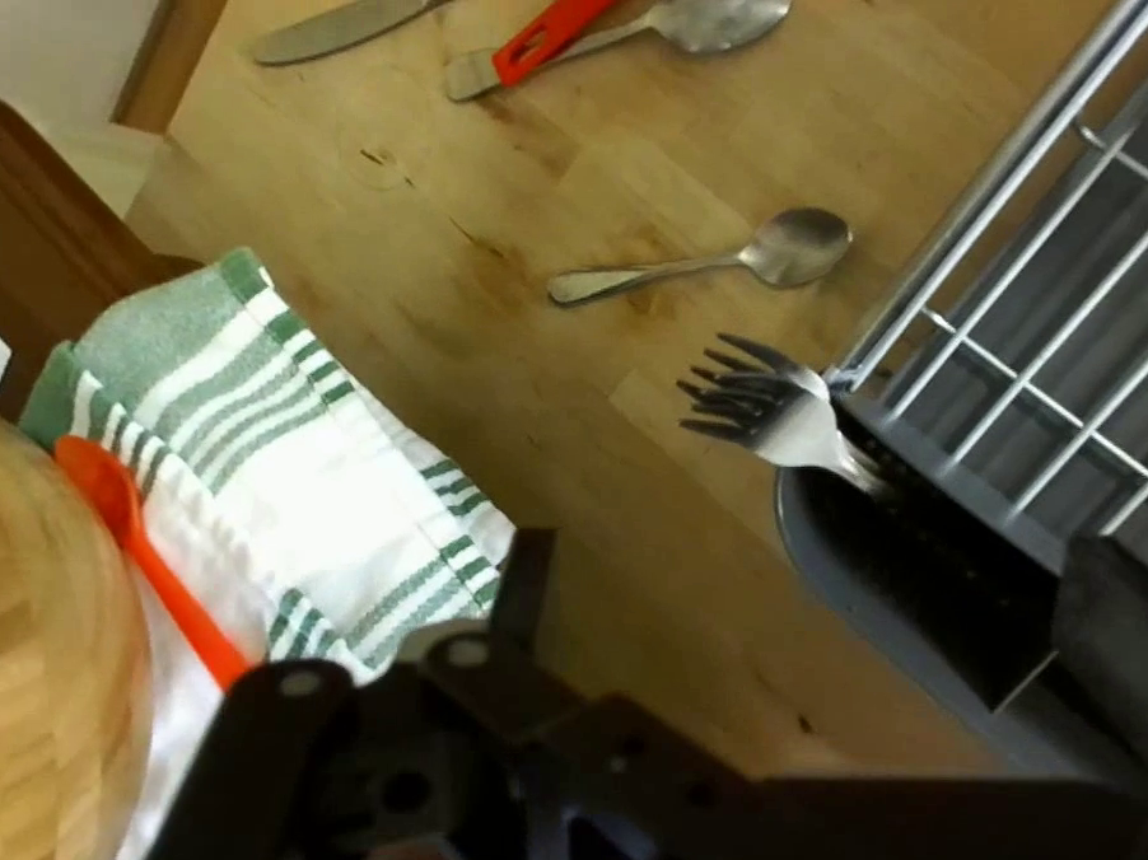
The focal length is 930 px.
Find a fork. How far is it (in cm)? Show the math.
Pixel: (770, 411)
Endpoints: (775, 465), (813, 372)
Span in pixels = √((813 − 775)² + (465 − 372)²) = 100 px
Real span ≈ 3.2 cm
Depth = focal length × real span / span in pixels = 930 × 3.2 / 100 = 29.8 cm
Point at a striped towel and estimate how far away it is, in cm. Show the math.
Pixel: (330, 532)
Endpoints: (176, 573), (366, 389)
Span in pixels = √((366 − 176)² + (573 − 389)²) = 264 px
Real span ≈ 11.2 cm
Depth = focal length × real span / span in pixels = 930 × 11.2 / 264 = 39.5 cm
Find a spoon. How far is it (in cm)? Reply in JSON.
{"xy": [799, 243], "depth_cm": 43.6}
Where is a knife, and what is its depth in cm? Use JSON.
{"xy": [284, 42], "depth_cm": 55.8}
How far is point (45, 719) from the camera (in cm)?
30.1
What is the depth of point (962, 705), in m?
0.291
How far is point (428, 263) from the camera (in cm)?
53.7
